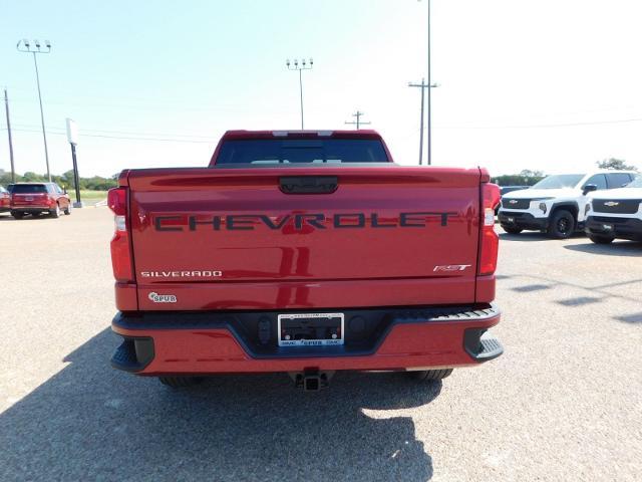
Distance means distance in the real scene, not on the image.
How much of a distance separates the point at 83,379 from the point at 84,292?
3.16 meters

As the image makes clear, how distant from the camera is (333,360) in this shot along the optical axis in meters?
2.21

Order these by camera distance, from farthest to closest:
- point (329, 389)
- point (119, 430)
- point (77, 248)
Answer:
point (77, 248), point (329, 389), point (119, 430)

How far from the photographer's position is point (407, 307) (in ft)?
7.59

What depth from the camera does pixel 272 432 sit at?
2578 millimetres

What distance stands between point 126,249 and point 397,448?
1.89 m

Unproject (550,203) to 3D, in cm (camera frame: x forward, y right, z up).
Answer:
(1145, 638, 105)

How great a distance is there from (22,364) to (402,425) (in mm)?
3306

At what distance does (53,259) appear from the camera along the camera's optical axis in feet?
29.1

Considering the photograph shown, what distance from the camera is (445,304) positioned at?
2328 millimetres

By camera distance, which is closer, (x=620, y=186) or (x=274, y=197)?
(x=274, y=197)

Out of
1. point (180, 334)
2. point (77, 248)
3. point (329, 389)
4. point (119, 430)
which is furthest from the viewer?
point (77, 248)

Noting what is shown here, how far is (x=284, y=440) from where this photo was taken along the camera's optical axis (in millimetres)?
2494

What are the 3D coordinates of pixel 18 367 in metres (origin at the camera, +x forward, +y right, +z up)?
(3.56, -2.62, -1.09)

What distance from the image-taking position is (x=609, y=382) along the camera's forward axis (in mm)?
3186

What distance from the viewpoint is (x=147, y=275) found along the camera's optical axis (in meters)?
2.17

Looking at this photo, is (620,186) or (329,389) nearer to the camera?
(329,389)

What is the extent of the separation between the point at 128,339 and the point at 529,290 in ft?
18.1

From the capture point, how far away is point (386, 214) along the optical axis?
2205 millimetres

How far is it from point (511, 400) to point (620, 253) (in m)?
8.11

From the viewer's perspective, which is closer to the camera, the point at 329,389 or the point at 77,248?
the point at 329,389

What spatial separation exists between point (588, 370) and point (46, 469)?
12.8 feet

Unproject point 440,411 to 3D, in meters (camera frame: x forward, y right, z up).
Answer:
(2.81, 0.82, -1.16)
